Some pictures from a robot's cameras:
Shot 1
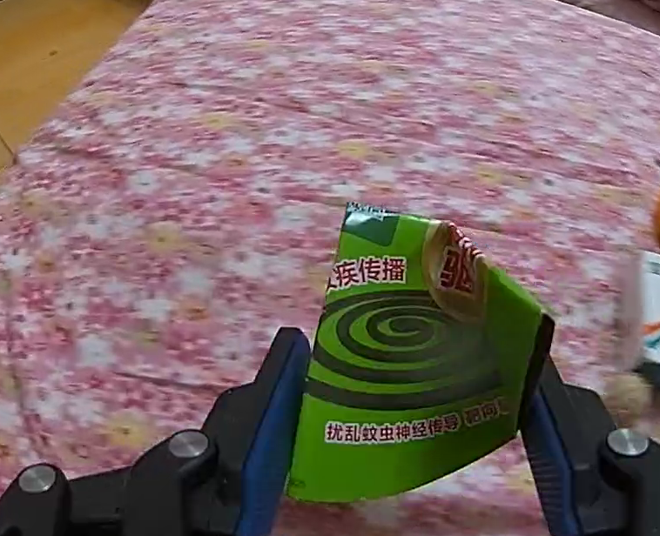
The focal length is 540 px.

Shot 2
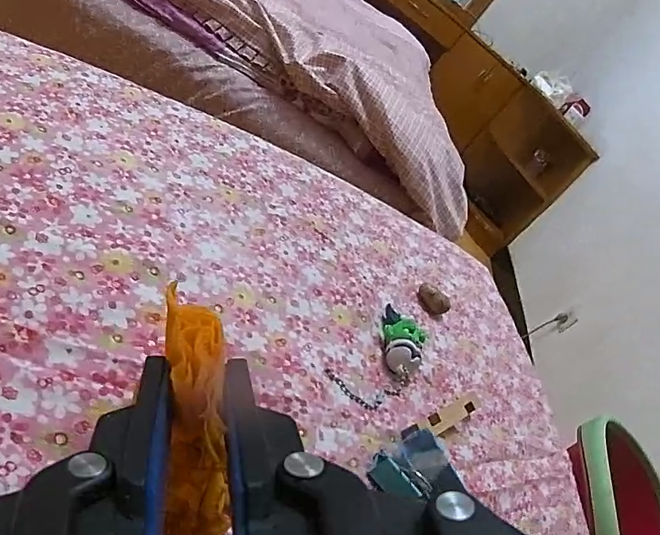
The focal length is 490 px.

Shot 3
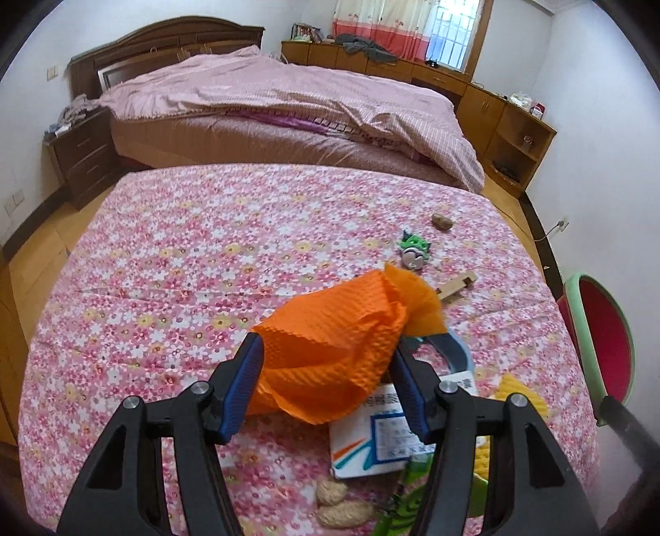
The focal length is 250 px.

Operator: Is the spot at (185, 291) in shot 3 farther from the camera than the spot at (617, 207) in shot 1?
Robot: No
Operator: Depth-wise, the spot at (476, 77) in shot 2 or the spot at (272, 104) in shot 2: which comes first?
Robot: The spot at (272, 104) in shot 2
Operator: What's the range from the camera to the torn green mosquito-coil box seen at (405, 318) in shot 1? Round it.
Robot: 11 cm
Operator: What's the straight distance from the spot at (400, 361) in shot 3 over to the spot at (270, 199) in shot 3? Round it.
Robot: 21 cm
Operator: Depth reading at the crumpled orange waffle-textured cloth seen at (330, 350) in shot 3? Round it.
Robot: 9 cm
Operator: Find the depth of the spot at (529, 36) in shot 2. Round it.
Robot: 289 cm
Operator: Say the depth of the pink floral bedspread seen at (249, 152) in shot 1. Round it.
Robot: 22 cm
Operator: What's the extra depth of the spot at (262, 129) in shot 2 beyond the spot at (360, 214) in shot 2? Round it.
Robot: 35 cm
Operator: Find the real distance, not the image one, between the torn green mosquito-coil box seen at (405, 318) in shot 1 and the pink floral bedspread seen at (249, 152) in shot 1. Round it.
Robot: 13 cm
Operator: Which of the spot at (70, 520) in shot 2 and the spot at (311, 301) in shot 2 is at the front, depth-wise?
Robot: The spot at (70, 520) in shot 2
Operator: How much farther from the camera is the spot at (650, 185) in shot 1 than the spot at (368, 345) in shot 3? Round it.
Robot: 14 cm
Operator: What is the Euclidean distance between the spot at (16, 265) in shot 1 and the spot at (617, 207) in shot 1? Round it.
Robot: 25 cm
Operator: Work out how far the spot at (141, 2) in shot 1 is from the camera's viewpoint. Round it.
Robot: 127 cm
